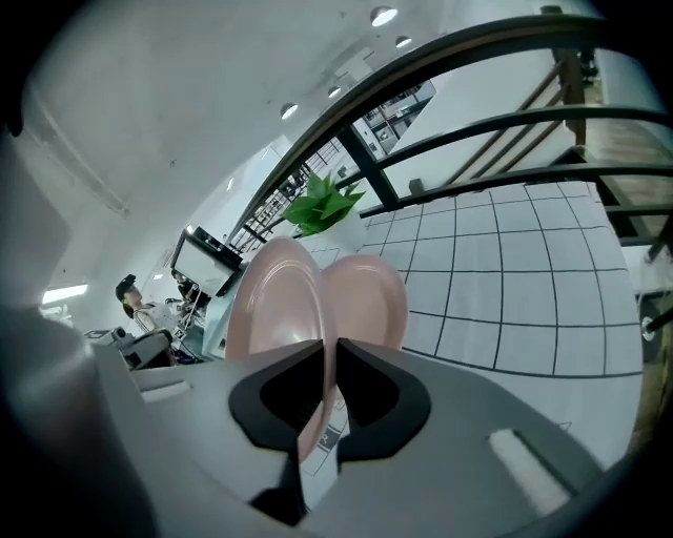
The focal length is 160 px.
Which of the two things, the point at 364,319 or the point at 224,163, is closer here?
the point at 364,319

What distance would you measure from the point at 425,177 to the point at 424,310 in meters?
2.14

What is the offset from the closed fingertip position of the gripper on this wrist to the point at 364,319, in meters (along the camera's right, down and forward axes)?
(0.046, 0.034, 0.123)

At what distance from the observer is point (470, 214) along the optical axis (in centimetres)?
22.3

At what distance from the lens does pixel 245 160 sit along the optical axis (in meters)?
3.62

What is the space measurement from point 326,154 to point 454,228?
6760 mm

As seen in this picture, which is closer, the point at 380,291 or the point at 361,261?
the point at 380,291

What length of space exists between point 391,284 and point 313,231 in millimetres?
192

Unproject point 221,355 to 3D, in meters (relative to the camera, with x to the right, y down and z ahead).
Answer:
(-0.760, 0.606, 0.805)

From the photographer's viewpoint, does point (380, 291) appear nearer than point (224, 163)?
Yes

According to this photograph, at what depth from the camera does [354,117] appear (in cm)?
35.6

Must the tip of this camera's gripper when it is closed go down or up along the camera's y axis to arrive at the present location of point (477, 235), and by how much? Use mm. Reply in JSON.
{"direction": "up", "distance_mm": 94}

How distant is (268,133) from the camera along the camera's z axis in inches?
150.13

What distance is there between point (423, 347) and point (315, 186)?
33.7cm

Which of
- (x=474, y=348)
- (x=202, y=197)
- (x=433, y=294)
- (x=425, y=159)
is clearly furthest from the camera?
(x=202, y=197)

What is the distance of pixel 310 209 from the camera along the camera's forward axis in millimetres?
301

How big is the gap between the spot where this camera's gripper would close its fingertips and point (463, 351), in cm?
15.8

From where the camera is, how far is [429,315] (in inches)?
7.44

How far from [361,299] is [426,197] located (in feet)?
1.51

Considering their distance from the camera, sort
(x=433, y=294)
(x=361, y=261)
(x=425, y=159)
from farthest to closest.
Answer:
1. (x=425, y=159)
2. (x=361, y=261)
3. (x=433, y=294)

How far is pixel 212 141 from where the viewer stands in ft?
8.61

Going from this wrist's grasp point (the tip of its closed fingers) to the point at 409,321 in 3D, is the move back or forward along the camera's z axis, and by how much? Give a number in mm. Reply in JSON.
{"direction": "forward", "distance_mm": 96}

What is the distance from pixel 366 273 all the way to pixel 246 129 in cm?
529.6

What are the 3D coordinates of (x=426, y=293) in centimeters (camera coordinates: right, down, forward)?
(12.6, 4.5, 21.0)

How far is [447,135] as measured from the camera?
305 mm

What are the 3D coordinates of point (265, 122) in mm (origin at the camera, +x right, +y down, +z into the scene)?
(-2156, -4143, 3531)

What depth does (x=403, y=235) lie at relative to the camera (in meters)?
0.30
